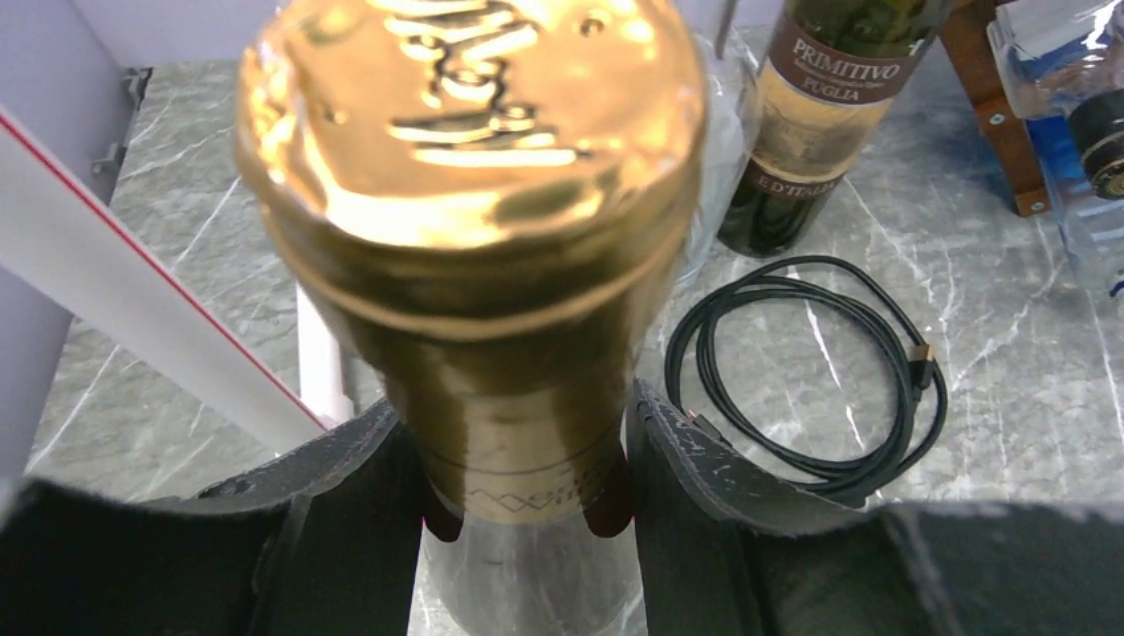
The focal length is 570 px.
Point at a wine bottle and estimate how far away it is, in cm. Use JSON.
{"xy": [848, 45], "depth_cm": 26.8}
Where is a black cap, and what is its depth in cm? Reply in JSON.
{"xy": [1098, 115], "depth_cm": 27.9}
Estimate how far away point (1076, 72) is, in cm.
29.5
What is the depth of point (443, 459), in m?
0.097
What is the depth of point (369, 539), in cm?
9.4
